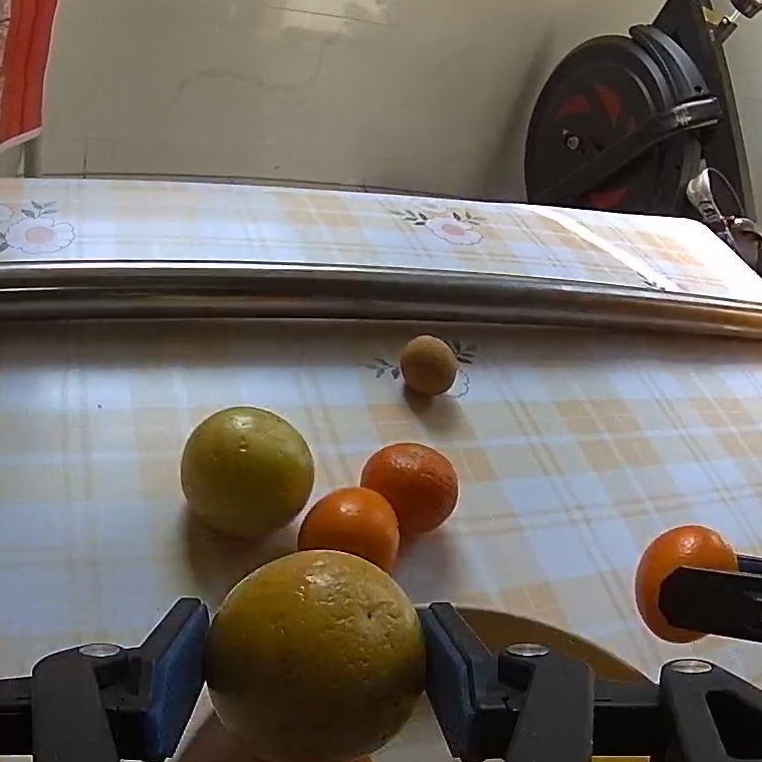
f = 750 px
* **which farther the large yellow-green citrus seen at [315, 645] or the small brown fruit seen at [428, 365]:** small brown fruit
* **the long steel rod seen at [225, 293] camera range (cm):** 34.5
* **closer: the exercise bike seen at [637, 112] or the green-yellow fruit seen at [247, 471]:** green-yellow fruit
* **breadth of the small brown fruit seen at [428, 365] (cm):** 3.0
